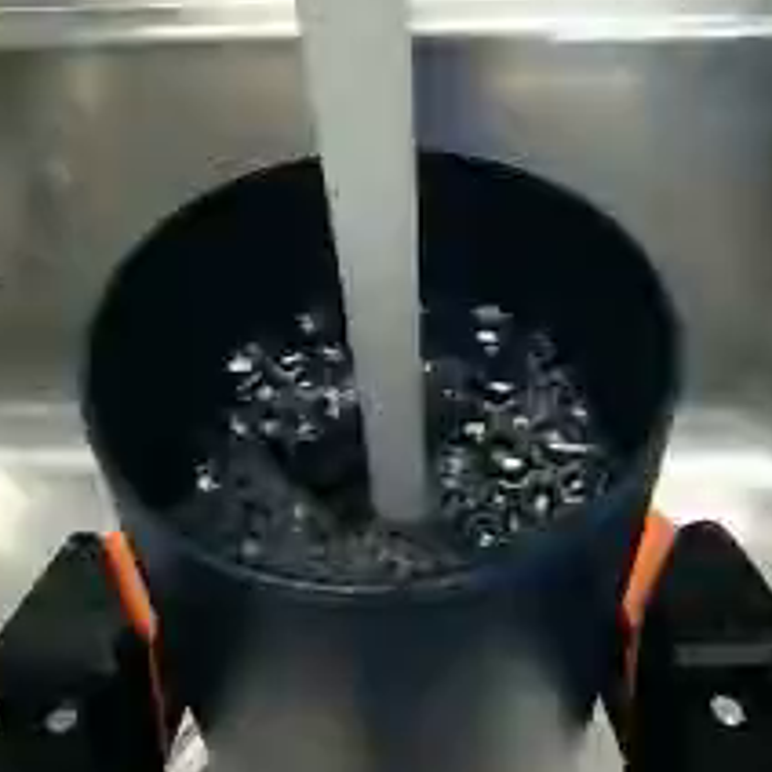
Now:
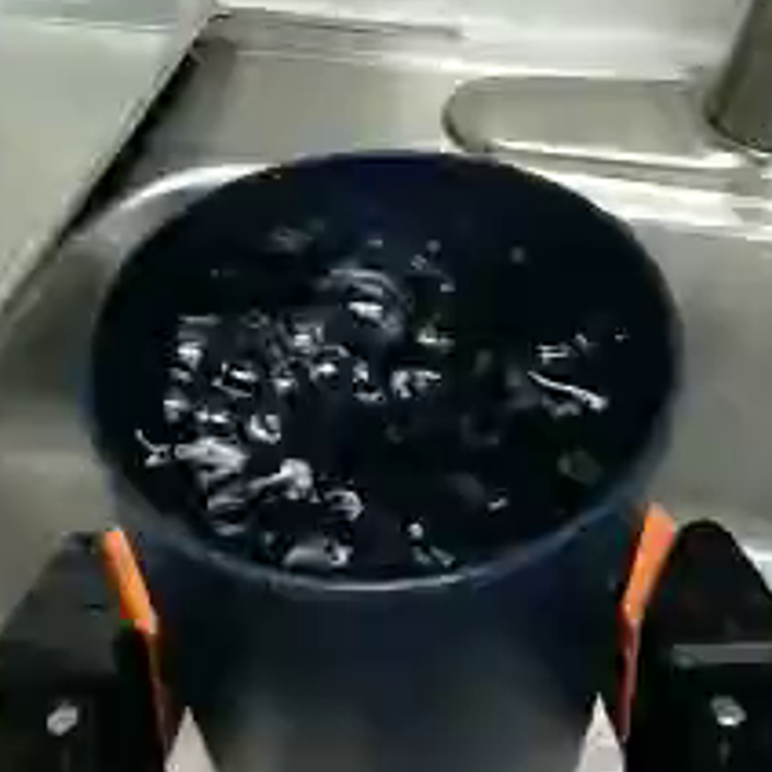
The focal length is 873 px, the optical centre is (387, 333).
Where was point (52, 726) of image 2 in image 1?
on the gripper
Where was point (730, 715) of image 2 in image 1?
on the gripper
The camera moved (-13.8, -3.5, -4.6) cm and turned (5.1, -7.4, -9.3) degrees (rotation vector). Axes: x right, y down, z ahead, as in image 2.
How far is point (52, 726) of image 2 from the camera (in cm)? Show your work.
Match in image 1: it moves with the camera, so can't triangulate
Depth ~ 11.7 cm
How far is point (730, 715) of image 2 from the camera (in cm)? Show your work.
Match in image 1: it moves with the camera, so can't triangulate
Depth ~ 11.9 cm
